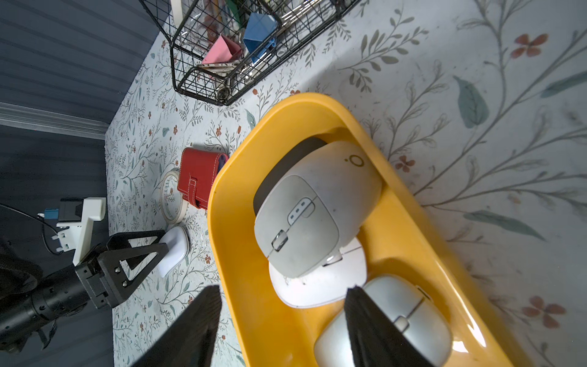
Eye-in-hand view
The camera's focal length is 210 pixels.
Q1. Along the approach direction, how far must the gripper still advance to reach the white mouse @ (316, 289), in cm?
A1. 4.8 centimetres in the pointing direction.

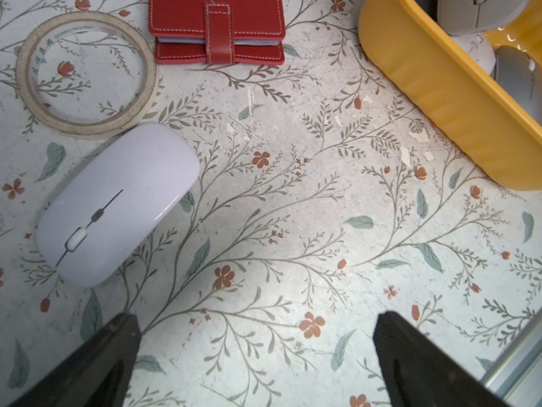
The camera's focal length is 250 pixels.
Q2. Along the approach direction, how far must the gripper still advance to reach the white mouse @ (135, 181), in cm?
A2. 8.1 centimetres in the pointing direction.

